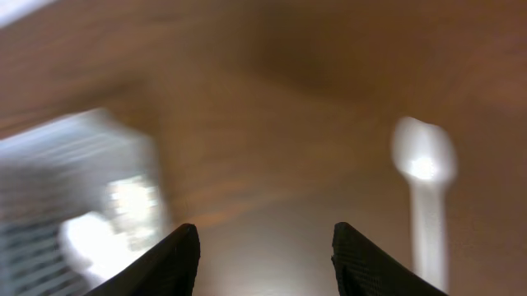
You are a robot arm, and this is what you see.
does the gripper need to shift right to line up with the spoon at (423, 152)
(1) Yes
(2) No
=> 1
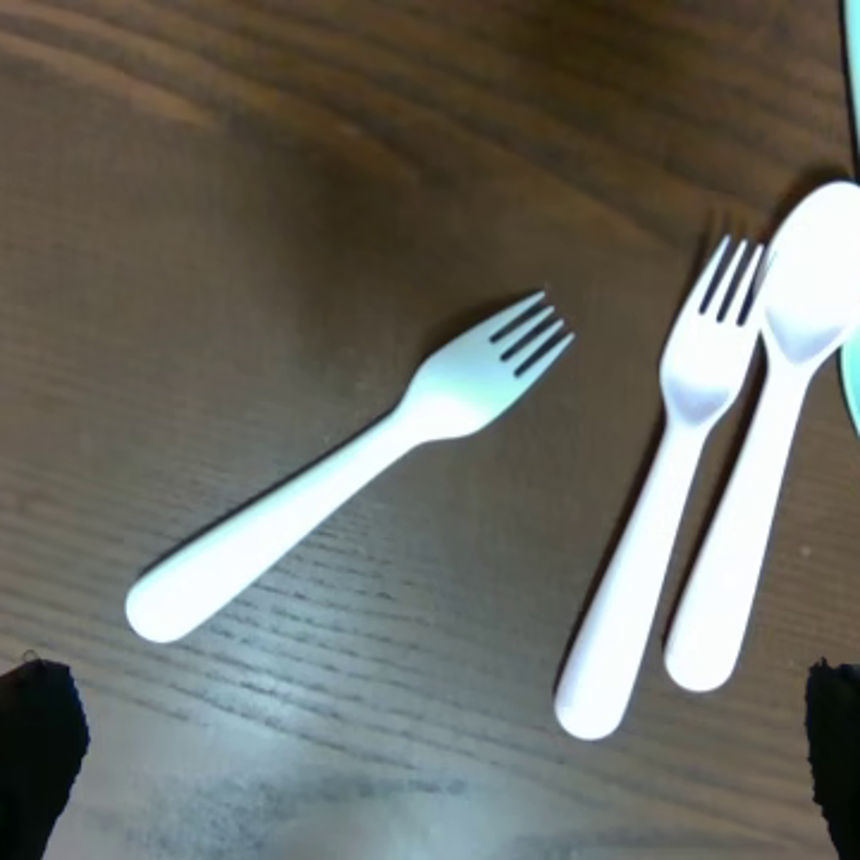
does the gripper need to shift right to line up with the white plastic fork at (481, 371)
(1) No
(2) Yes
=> 2
